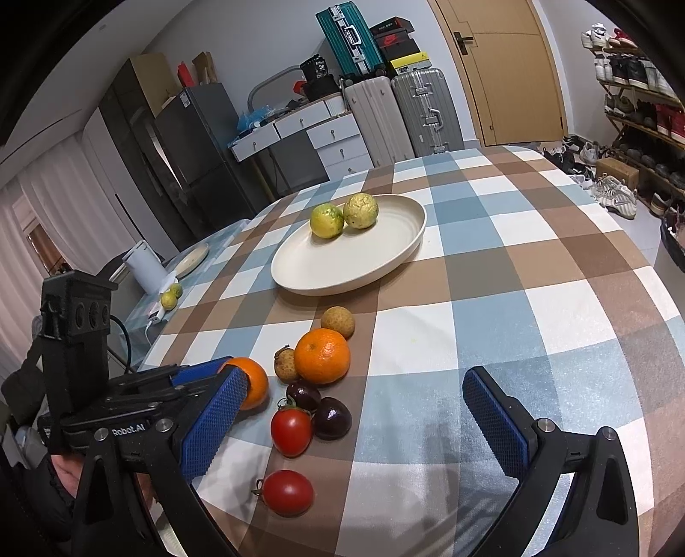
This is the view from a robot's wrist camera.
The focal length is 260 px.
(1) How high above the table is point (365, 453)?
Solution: 0.0 cm.
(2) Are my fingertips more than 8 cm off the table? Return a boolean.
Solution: False.
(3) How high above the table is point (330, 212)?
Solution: 4.1 cm.
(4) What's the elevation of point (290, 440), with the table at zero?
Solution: 2.0 cm.
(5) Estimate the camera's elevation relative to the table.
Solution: 16.6 cm.
